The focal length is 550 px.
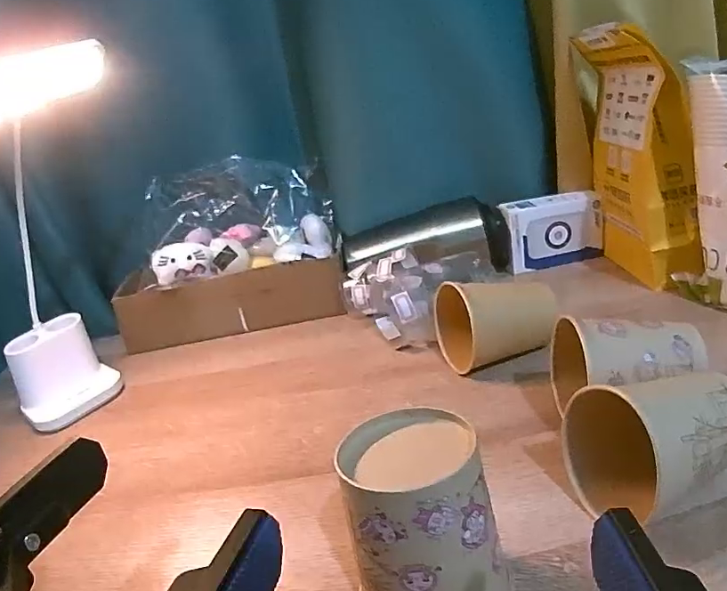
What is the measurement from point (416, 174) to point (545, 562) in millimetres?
462

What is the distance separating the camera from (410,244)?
1.845 feet

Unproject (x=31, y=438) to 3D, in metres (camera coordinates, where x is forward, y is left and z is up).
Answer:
(0.436, 0.317, -0.120)

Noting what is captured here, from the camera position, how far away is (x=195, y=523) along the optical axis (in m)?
0.296

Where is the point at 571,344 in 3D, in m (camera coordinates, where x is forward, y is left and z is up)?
(0.327, -0.131, -0.029)

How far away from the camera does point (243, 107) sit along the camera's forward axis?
60.8cm

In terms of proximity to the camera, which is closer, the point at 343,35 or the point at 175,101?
the point at 343,35

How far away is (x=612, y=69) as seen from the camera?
505mm

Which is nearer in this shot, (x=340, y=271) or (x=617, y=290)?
(x=617, y=290)

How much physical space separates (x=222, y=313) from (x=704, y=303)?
477mm

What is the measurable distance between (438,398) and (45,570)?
294 mm

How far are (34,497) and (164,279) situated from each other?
0.441 m

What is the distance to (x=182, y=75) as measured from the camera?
1.889 feet

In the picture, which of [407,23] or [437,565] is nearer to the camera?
[437,565]

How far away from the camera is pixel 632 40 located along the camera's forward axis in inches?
16.24

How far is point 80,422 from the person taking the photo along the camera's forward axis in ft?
1.471

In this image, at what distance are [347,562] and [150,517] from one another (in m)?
0.141

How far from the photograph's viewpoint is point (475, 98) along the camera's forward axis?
0.571 metres

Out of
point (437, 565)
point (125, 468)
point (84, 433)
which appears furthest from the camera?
point (84, 433)

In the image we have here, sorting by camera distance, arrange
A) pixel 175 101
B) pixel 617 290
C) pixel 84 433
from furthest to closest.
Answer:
pixel 175 101 > pixel 617 290 > pixel 84 433

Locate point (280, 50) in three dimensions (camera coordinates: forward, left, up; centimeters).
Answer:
(60.6, 10.5, 29.4)

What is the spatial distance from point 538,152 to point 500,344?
12.38 inches

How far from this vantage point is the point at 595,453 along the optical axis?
26.0cm
